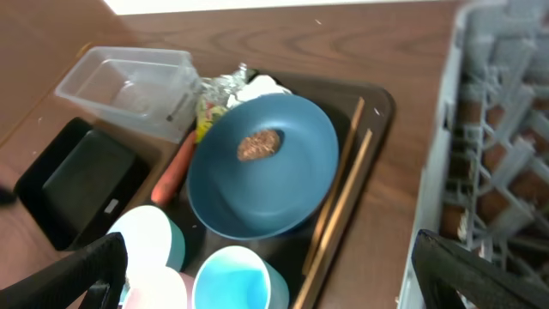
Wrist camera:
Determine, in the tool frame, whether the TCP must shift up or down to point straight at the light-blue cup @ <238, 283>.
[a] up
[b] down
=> b
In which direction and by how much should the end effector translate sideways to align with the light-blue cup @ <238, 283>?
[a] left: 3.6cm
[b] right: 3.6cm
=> a
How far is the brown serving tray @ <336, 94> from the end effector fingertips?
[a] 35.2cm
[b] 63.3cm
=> a
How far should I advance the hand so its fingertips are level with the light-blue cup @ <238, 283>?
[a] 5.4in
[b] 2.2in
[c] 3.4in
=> a
